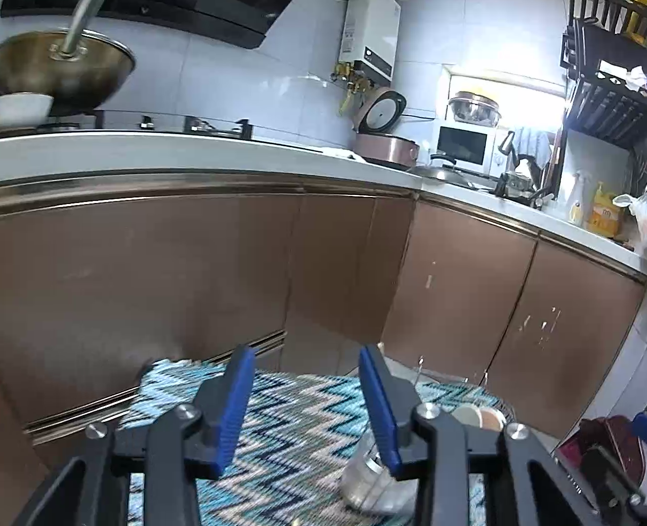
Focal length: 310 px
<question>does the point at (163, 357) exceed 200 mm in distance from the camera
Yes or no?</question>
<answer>Yes.</answer>
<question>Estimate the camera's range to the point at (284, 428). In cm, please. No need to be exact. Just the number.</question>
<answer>36</answer>
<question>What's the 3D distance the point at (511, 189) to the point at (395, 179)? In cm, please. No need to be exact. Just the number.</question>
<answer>79</answer>
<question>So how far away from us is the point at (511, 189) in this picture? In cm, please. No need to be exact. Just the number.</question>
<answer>124</answer>
